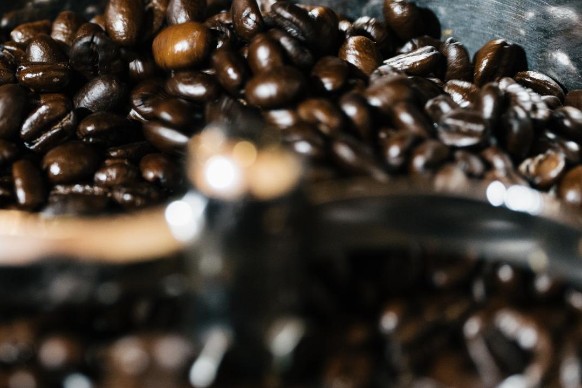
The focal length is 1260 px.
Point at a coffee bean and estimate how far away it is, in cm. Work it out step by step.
Pixel: (275, 88)
Edge pixels: (245, 97), (305, 79)
Span in the image = √((305 − 245)² + (97 − 79)²) = 63 px
Actual span ≈ 1.1 cm
Depth = focal length × actual span ÷ span in the image = 1260 × 1.1 ÷ 63 = 22.0 cm
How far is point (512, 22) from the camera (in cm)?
23.8
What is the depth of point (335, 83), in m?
0.230
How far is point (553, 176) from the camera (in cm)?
21.1
